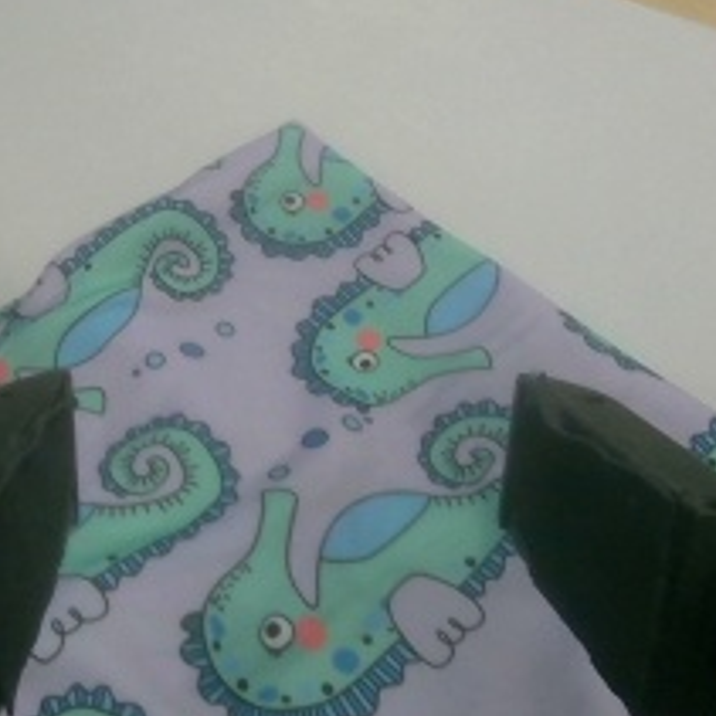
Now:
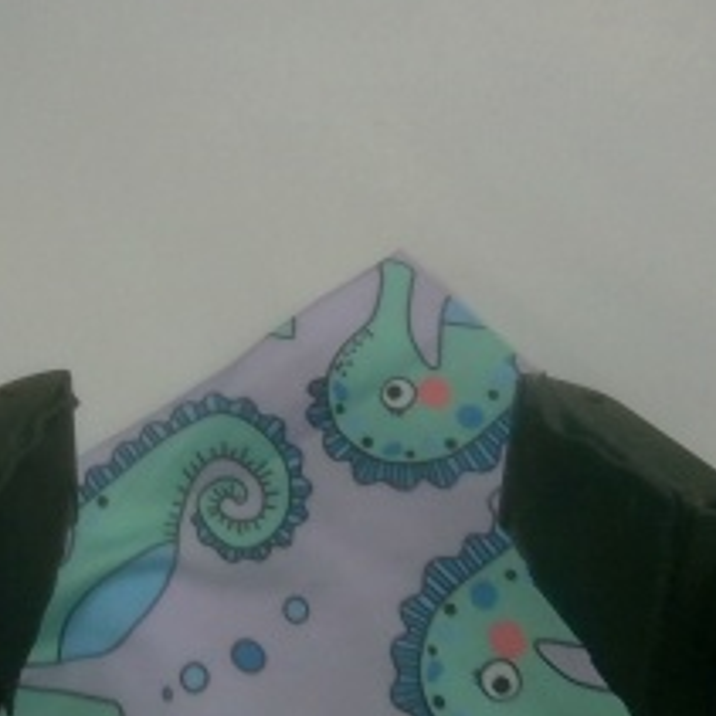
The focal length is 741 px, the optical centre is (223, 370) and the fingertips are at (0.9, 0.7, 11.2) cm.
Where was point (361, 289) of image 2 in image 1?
[267, 142]
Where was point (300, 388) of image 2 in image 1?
[225, 196]
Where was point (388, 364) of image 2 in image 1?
[285, 183]
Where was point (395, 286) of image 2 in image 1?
[290, 140]
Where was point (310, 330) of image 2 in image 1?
[231, 164]
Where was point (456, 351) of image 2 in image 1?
[331, 175]
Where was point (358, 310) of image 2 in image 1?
[264, 152]
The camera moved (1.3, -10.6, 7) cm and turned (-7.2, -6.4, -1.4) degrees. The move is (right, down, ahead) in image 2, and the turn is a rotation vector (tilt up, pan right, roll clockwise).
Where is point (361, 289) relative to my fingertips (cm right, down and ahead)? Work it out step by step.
In image 1: (267, 142)
Lens distortion: small
Corrected for the turn = (267, 142) rotated by (7.2, 6.4, 1.4) degrees = (362, 34)
Parallax in y = 34 − 289 = -255 px
Pixels from centre = 34 − 370 = -336 px
Depth = (focal length × move down − pixels from centre × move ahead) / parallax = (741 × (-10.6) − (-336) × 7) / (-255) = (-7854.6 − (-2352)) / (-255) = -5502.6 / (-255) = 21.6 cm
Right of the camera = (x − centre x) × depth / focal length = (361 − 223) × 21.6 / 741 = 4.0 cm
Down from the camera = (y − centre y) × depth / focal length = (289 − 370) × 21.6 / 741 = -2.4 cm
Offset = (right, down, depth) − fingertips = (4.0, -2.4, 21.6) − (0.9, 0.7, 11.2) = (3.1, -3.1, 10.4) cm
Would the fingertips close on that exact spot? no
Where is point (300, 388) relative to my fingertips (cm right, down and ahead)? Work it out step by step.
In image 1: (225, 196)
Lens distortion: small
Corrected for the turn = (225, 196) rotated by (7.2, 6.4, 1.4) degrees = (316, 94)
Parallax in y = 94 − 388 = -294 px
Pixels from centre = 94 − 370 = -276 px
Depth = (focal length × move down − pixels from centre × move ahead) / parallax = (741 × (-10.6) − (-276) × 7) / (-294) = (-7854.6 − (-1932)) / (-294) = -5922.6 / (-294) = 20.1 cm
Right of the camera = (x − centre x) × depth / focal length = (300 − 223) × 20.1 / 741 = 2.1 cm
Down from the camera = (y − centre y) × depth / focal length = (388 − 370) × 20.1 / 741 = 0.5 cm
Offset = (right, down, depth) − fingertips = (2.1, 0.5, 20.1) − (0.9, 0.7, 11.2) = (1.2, -0.2, 8.9) cm
Would the fingertips close on that exact spot? no
